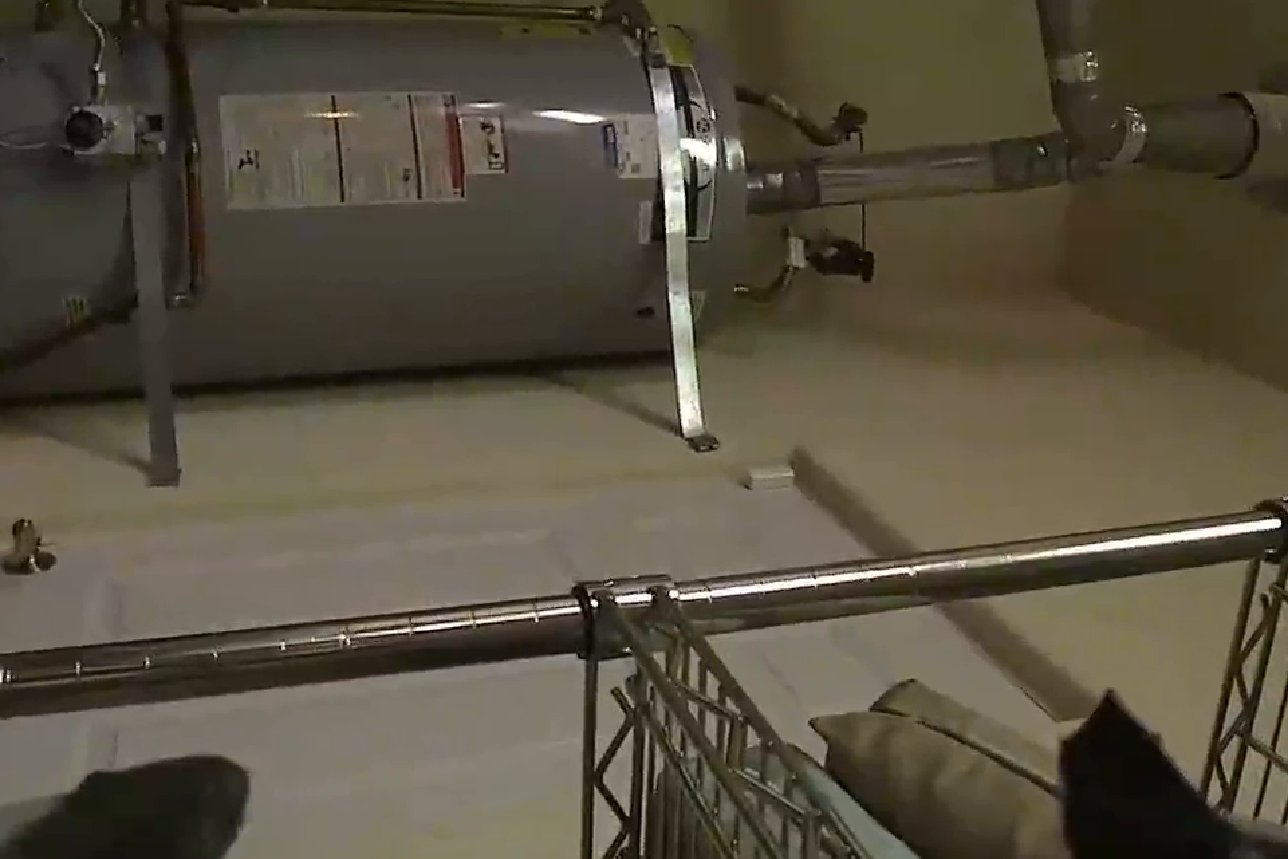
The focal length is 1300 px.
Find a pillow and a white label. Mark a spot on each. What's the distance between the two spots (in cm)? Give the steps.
Pillow: pixel (972, 800), depth ≈ 51.6 cm
White label: pixel (389, 145), depth ≈ 206.4 cm
Gap across the image ≈ 82.9 cm
Depth gap = 206.4 - 51.6 = 154.8 cm
Straight-line distance = √(gap across the image² + depth gap²) = √(82.9² + 154.8²) = 175.6 cm
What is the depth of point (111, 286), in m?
1.952
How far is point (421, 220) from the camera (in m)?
2.099
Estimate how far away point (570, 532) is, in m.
1.856
